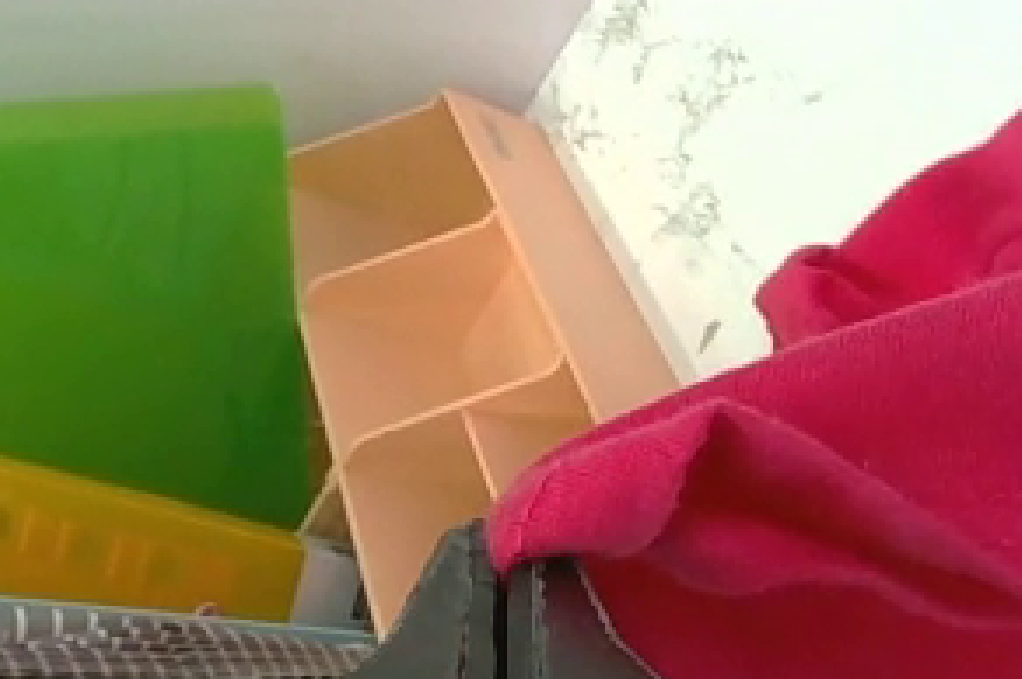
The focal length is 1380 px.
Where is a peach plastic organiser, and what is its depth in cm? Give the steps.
Location: (477, 330)
Endpoints: (319, 398), (621, 278)
Apparent size = sqrt((621 - 319)**2 + (398 - 278)**2) = 325 px
True size ~ 10.8 cm
Depth = focal length * true size / apparent size = 1380 * 10.8 / 325 = 45.9 cm
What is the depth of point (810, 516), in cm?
15.2
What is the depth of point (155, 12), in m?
0.493
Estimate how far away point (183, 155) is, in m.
0.437
